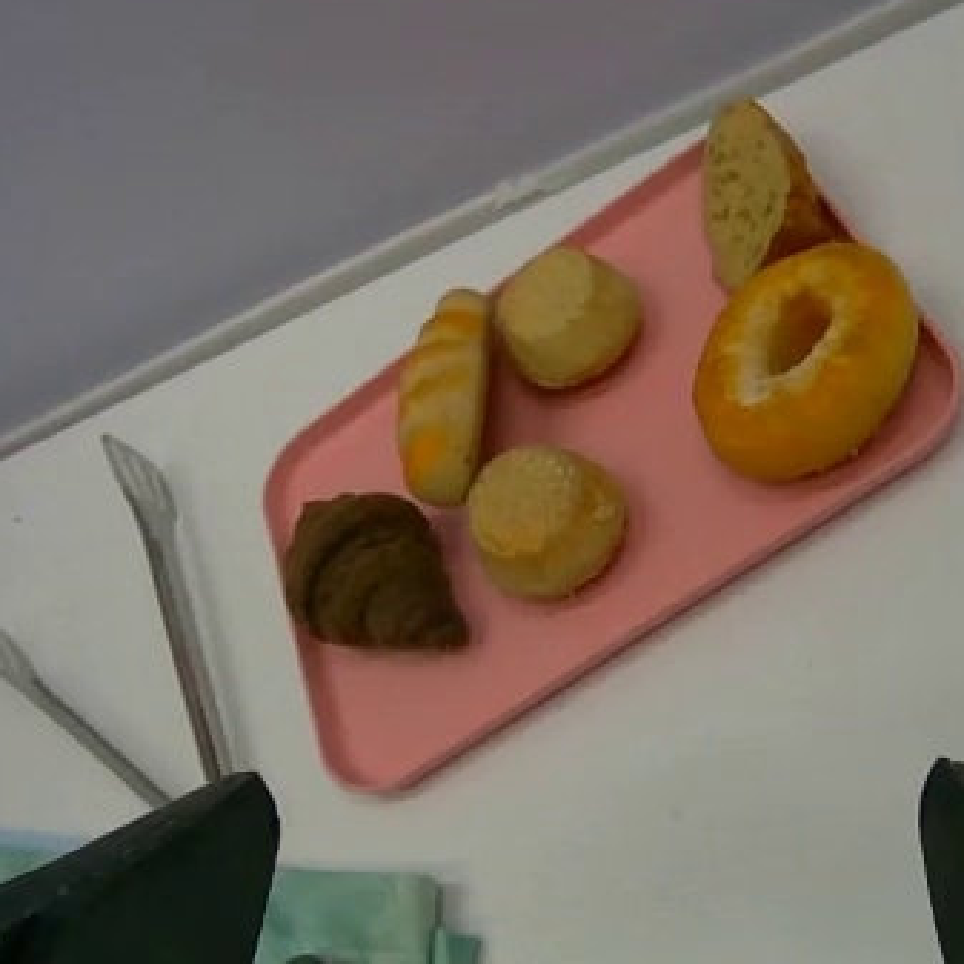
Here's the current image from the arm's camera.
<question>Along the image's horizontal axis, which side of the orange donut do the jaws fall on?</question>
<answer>Left</answer>
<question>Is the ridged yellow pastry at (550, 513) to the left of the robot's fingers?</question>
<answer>Yes</answer>
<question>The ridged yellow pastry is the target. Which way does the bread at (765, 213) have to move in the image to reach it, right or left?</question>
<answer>Left</answer>
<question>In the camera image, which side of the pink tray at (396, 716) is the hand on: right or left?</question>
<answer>Right</answer>
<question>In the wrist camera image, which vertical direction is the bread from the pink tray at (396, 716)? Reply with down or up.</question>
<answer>Up</answer>
